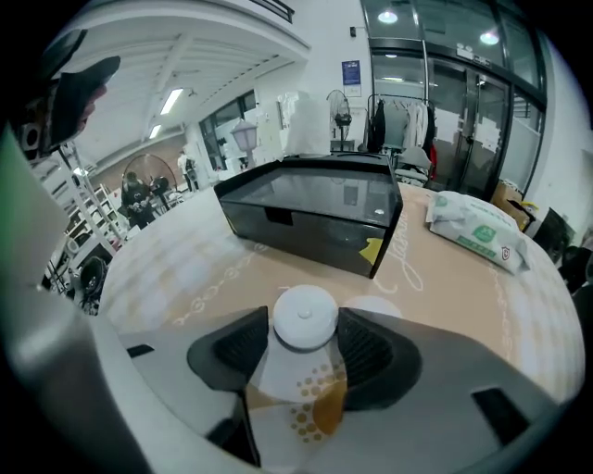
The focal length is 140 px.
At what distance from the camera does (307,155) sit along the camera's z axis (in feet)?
0.794

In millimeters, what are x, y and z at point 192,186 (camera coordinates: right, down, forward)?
(-4136, -2092, 4416)

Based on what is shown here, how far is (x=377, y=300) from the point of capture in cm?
12.0

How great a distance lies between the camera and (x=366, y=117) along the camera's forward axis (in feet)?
5.779

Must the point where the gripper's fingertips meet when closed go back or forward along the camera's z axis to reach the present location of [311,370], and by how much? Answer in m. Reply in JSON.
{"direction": "back", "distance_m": 0.023}

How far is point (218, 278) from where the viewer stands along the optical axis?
0.500ft

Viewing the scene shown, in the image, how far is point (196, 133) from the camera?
3.906 meters

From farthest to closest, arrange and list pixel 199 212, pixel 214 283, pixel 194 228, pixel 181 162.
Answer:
pixel 181 162, pixel 199 212, pixel 194 228, pixel 214 283

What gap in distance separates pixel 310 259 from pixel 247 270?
0.075m

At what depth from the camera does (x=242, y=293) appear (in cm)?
13.6

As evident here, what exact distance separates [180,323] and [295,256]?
0.151 m

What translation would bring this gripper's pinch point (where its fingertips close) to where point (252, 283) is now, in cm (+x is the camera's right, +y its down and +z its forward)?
(-4.5, -0.7, 3.8)

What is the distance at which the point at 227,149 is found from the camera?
3.704m

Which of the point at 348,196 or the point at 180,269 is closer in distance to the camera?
the point at 348,196

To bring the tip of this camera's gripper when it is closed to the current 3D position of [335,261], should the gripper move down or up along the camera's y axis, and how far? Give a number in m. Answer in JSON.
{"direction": "up", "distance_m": 0.032}

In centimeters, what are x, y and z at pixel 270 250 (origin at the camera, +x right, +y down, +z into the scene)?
(-3.9, 1.2, 18.0)

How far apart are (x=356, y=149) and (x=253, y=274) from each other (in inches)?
112.90

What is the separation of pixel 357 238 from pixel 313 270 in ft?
0.202

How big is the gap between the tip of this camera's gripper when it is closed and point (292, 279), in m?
0.040

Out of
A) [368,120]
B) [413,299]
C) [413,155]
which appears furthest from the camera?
[368,120]

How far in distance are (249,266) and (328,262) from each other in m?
0.093

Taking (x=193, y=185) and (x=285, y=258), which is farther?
(x=193, y=185)

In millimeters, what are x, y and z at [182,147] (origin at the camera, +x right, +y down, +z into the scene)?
(-4986, -3951, 4229)

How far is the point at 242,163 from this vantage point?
4073 millimetres

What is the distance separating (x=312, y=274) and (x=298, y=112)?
26.7 cm

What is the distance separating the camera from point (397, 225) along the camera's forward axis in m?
0.192
